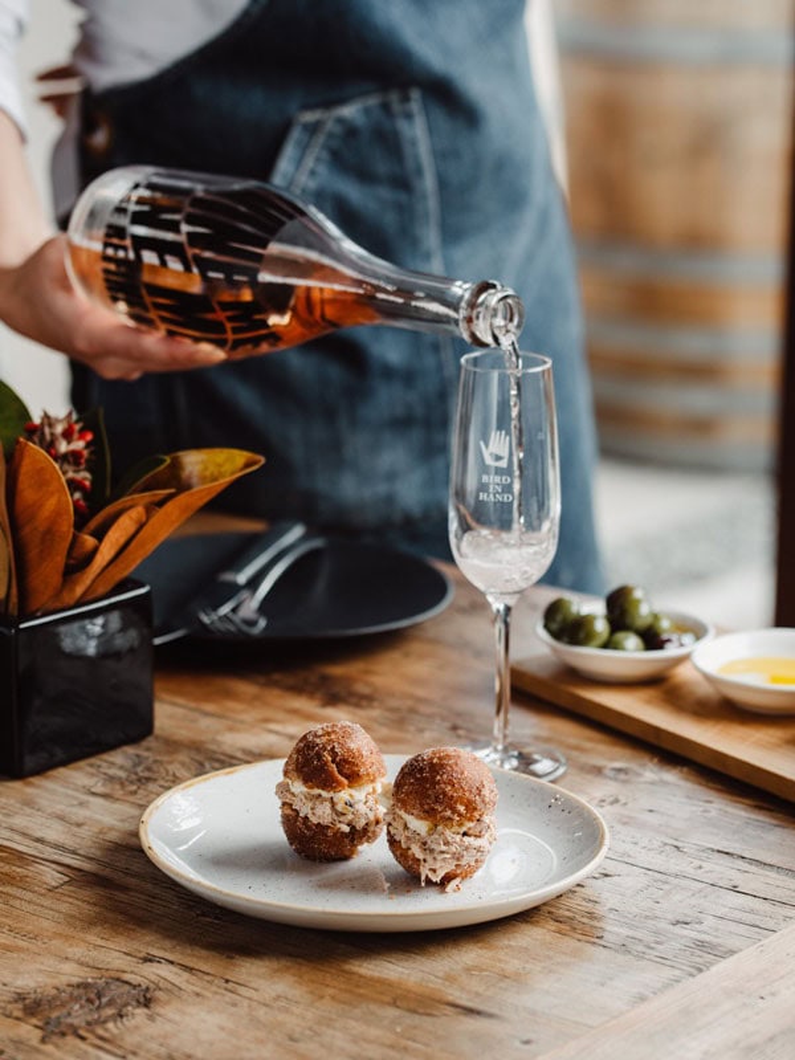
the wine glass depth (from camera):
4 ft
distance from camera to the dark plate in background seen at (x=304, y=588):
5 ft
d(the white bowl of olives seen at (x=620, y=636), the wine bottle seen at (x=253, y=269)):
1 ft
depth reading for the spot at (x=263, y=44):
5 ft
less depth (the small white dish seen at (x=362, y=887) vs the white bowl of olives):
the small white dish
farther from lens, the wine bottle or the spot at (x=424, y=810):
the wine bottle
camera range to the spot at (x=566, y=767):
4 ft
